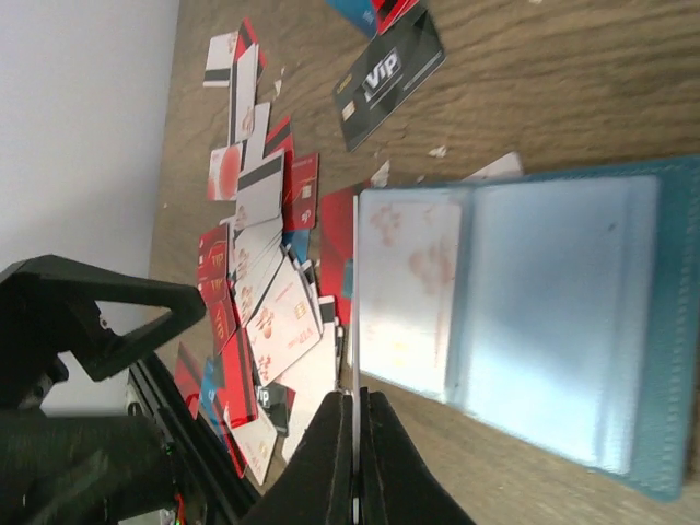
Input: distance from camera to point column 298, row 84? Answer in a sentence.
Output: Along the camera's viewing axis, point column 298, row 84 is 32.9 cm out.
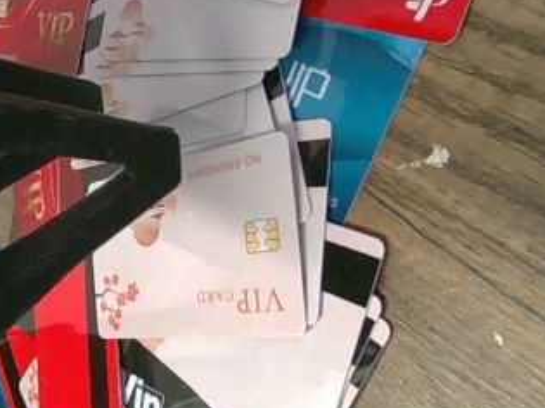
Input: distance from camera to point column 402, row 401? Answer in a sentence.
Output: Along the camera's viewing axis, point column 402, row 401 is 16.3 cm out.
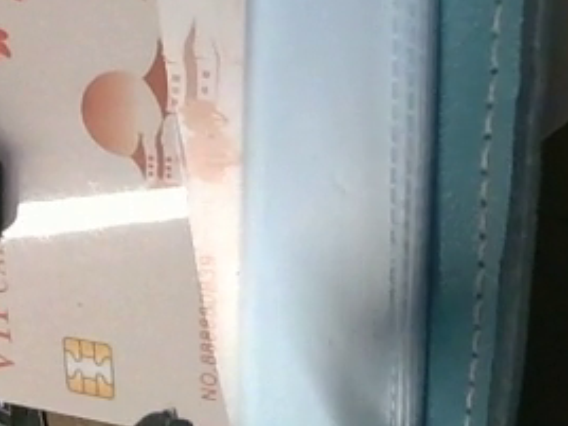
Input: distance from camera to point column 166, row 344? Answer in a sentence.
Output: Along the camera's viewing axis, point column 166, row 344 is 13.2 cm out.
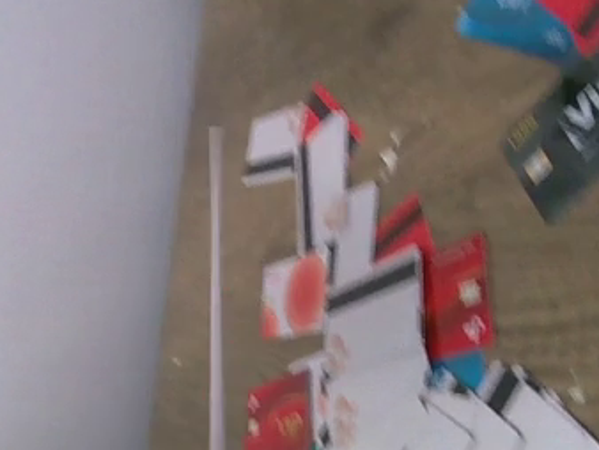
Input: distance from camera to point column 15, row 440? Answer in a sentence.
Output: Along the camera's viewing axis, point column 15, row 440 is 65.4 cm out.
